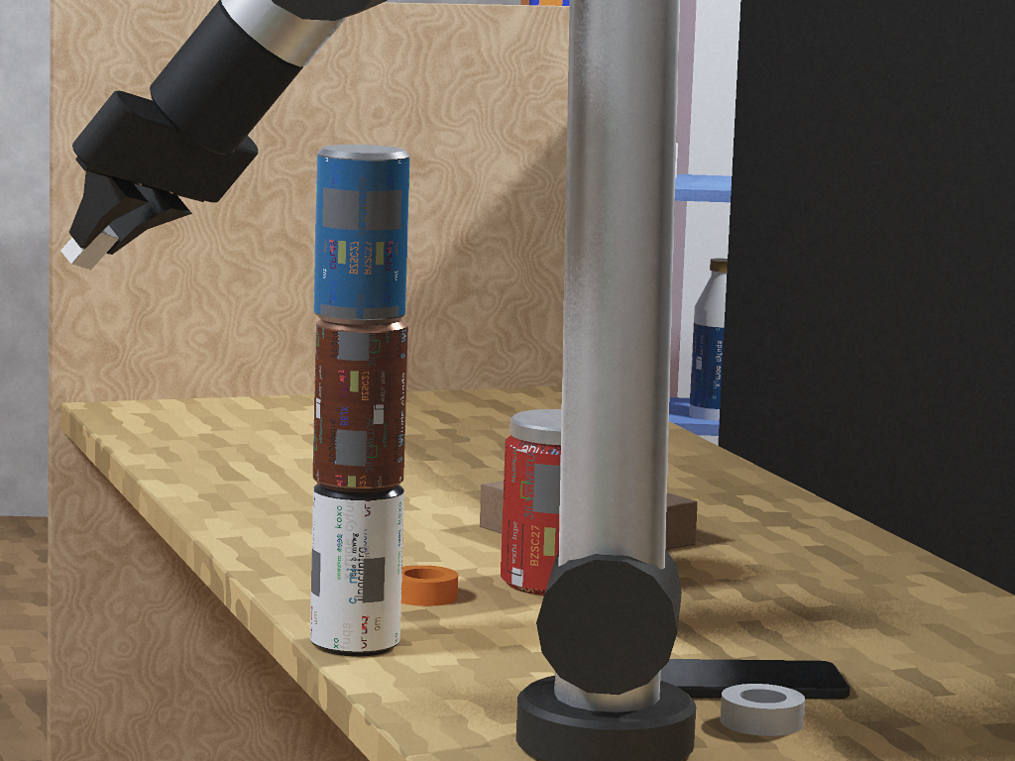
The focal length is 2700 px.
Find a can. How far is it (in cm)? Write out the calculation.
Location: (356, 571)
Opposite edges: (354, 655), (358, 493)
Span in the image = √((358 - 354)² + (655 - 493)²) = 162 px
Physical span ≈ 12.0 cm
Depth = focal length · physical span / span in the image = 2700 · 12.0 / 162 = 200.0 cm
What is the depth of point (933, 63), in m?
2.621
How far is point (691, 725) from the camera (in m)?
1.749
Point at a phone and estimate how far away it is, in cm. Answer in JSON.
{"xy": [766, 672], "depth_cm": 192.6}
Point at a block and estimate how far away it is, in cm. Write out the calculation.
Location: (91, 251)
Opposite edges: (71, 263), (109, 225)
Span in the image = √((109 - 71)² + (263 - 225)²) = 54 px
Physical span ≈ 3.4 cm
Depth = focal length · physical span / span in the image = 2700 · 3.4 / 54 = 170.0 cm
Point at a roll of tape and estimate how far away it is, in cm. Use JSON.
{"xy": [428, 586], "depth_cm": 209.5}
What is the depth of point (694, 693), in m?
1.885
